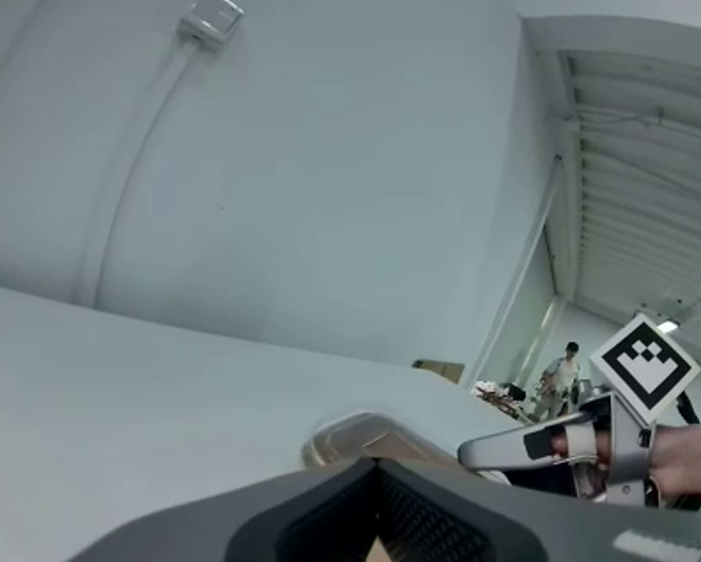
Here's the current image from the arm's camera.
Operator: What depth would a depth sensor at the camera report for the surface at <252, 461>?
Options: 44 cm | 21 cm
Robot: 21 cm
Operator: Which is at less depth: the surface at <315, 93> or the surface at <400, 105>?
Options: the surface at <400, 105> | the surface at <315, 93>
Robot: the surface at <315, 93>
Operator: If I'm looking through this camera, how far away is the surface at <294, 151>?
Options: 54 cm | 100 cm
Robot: 54 cm
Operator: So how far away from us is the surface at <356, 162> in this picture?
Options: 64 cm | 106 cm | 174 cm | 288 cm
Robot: 64 cm
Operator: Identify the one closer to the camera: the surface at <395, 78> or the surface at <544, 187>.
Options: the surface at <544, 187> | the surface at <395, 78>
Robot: the surface at <395, 78>
